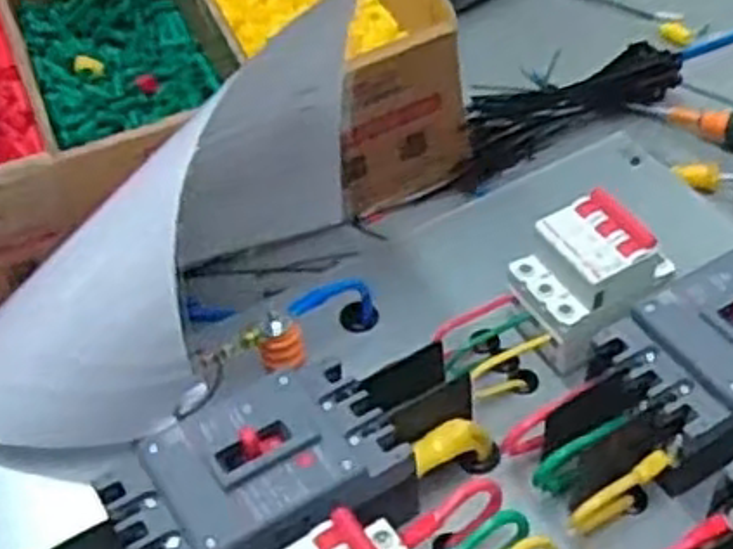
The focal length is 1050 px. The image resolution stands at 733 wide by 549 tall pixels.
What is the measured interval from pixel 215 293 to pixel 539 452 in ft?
0.80

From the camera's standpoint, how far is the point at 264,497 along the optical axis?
46.1cm

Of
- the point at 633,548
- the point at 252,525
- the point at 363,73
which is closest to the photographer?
the point at 252,525

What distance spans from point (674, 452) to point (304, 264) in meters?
0.28

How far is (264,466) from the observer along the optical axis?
1.539ft

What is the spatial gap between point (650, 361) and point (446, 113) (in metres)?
0.25

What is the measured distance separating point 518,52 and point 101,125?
331mm

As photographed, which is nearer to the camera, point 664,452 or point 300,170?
point 664,452

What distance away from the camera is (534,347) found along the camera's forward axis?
0.58 meters

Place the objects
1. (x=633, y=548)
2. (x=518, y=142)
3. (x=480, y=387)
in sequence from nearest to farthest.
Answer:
(x=633, y=548) < (x=480, y=387) < (x=518, y=142)

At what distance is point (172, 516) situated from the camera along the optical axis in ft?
1.54

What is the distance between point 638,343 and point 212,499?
22.1cm

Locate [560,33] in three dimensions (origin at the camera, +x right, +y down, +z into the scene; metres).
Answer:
(0.158, -0.196, 0.861)

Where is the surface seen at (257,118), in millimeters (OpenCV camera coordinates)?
(-62, -89, 614)

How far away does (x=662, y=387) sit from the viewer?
1.648 ft

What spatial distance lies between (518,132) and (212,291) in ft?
0.83

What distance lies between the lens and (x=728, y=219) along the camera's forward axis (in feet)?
2.21

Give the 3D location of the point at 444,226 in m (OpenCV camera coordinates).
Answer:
(0.052, -0.032, 0.694)

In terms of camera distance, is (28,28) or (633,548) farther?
(28,28)

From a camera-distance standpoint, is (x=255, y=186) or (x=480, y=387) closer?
(x=480, y=387)

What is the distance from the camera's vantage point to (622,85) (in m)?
0.78

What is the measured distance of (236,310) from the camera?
25.57 inches

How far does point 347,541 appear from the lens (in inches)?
17.06
